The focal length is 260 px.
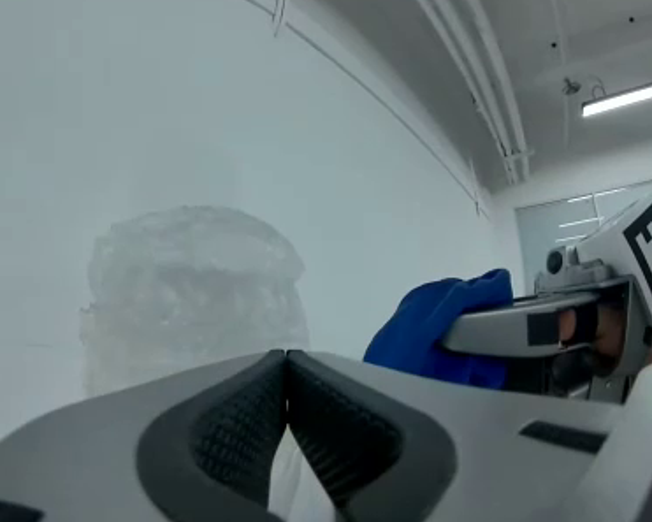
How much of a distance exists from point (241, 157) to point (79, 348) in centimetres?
44.5

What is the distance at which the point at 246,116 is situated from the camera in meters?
0.51

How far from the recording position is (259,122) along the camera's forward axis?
0.54m

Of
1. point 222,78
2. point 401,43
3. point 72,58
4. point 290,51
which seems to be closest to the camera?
point 72,58

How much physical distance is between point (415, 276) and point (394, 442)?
3.519ft

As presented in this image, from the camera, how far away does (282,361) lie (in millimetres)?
104

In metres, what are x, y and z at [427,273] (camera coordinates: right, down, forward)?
(0.456, 0.060, 1.187)

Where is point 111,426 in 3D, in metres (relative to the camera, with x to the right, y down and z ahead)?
(-0.052, 0.045, 0.050)

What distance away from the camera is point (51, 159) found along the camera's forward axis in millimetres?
237

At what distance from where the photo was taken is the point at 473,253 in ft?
6.54

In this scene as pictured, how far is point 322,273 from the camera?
2.148 feet

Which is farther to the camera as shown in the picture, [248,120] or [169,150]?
[248,120]

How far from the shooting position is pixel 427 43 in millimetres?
1495

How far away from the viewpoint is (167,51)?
0.37 m

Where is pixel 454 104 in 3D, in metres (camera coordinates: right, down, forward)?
(1.294, -1.455, 2.226)

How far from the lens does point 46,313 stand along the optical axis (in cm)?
23.5

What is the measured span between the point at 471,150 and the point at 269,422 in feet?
10.36

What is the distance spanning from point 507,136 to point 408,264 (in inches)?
84.35

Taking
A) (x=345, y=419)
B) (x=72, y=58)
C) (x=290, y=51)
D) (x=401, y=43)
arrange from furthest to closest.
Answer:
(x=401, y=43) → (x=290, y=51) → (x=72, y=58) → (x=345, y=419)

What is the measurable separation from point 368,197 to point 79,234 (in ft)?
2.55

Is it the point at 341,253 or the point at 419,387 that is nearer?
the point at 419,387

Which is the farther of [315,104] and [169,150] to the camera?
[315,104]

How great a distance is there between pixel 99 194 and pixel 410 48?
2.16 metres
